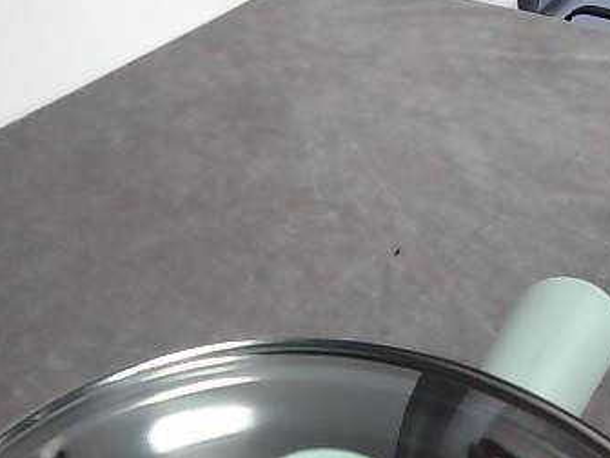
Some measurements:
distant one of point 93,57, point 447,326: point 93,57
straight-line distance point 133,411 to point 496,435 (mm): 80
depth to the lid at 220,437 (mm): 188
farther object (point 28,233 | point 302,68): point 302,68
